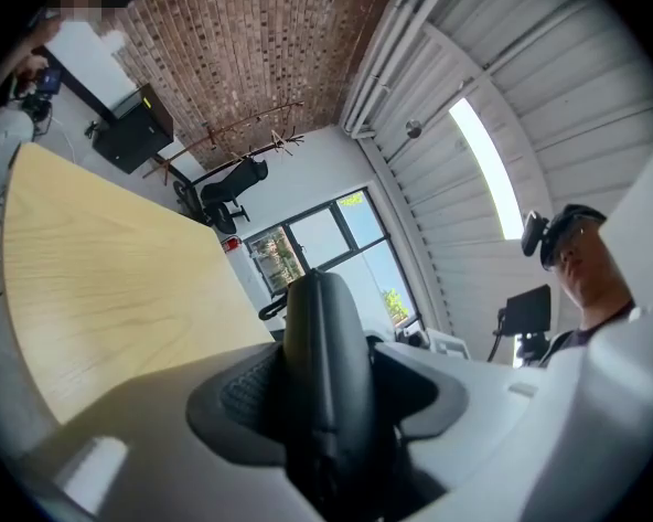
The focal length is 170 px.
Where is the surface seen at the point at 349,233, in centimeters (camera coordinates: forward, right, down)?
(248.9, 34.4, -42.0)

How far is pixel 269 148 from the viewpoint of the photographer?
176.5 cm

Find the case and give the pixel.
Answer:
(320, 342)

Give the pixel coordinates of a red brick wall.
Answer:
(234, 67)

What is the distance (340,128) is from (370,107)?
0.835 metres

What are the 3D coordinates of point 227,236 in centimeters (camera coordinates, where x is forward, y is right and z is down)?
(186.7, -121.7, -29.9)

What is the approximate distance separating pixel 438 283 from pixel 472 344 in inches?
48.31

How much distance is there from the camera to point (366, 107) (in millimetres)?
1533

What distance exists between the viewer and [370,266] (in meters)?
2.563

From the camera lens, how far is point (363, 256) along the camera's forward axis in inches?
100.06

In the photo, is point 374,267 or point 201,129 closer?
point 201,129

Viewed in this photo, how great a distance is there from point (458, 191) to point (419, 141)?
0.745 meters

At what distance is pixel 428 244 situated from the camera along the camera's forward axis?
229.0 cm

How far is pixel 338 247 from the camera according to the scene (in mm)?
2479

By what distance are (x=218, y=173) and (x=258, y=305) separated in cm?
186.7

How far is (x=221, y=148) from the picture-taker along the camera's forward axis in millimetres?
1628

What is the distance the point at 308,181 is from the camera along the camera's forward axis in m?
2.170

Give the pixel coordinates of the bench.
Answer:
(114, 288)

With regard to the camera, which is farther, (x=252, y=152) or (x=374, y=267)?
(x=374, y=267)

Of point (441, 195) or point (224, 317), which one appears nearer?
point (224, 317)
